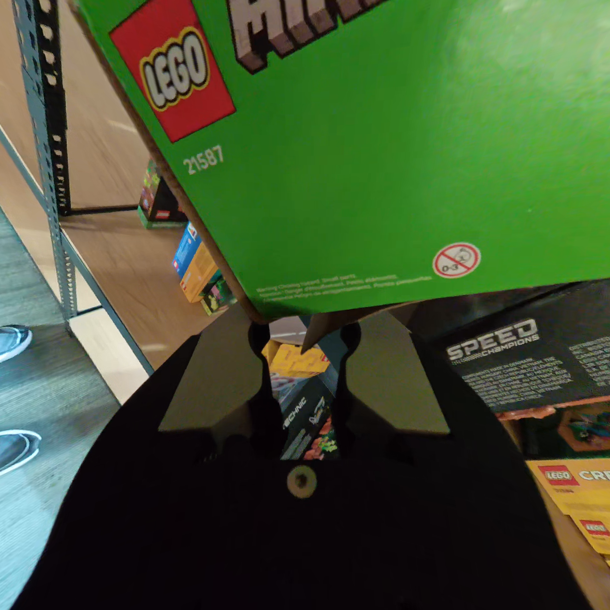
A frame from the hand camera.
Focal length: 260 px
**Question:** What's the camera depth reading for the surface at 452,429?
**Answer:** 6.3 centimetres from the camera.

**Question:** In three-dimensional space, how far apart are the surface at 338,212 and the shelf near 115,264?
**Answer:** It's about 69.7 centimetres.

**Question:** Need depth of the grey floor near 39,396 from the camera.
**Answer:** The grey floor near 39,396 sits about 89.3 centimetres away.

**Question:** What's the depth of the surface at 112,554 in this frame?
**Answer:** Maybe 4.1 centimetres.

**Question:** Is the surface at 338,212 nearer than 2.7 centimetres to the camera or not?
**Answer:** No

